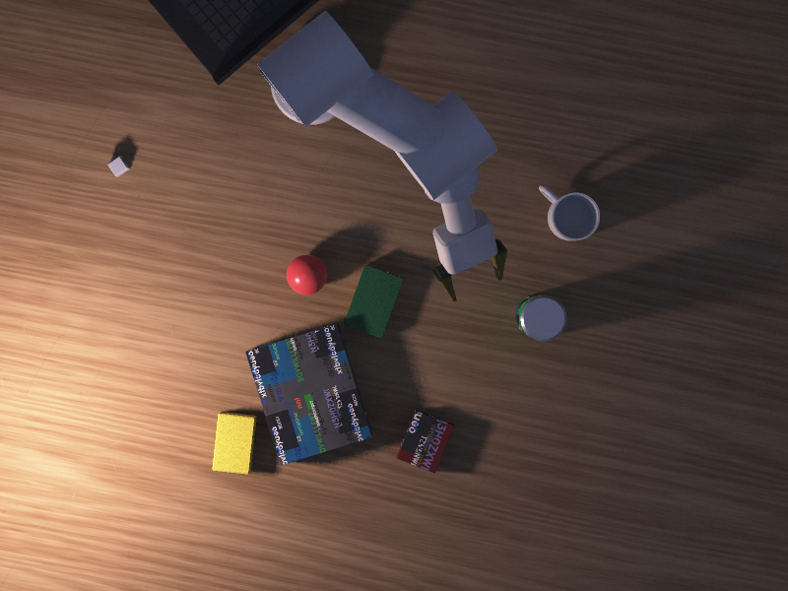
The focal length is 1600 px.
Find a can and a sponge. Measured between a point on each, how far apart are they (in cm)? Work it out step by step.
Can: pixel (541, 317), depth ≈ 256.4 cm
Sponge: pixel (373, 300), depth ≈ 264.4 cm
Offset in the image plane ≈ 27.1 cm
Depth offset = 264.4 − 256.4 = 8.0 cm
Straight-line distance = √(offset in the image plane² + depth offset²) = √(27.1² + 8.0²) = 28.3 cm
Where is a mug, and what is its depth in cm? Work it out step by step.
Position in the image: (571, 215)
Opposite edges: (562, 238), (571, 193)
Apparent size = √((571 − 562)² + (238 − 193)²) = 46 px
True size ≈ 7.7 cm
Depth = focal length × true size / apparent size = 1600 × 7.7 / 46 = 267.8 cm
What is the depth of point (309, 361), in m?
2.62
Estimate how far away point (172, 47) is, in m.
2.66
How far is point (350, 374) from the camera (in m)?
2.62
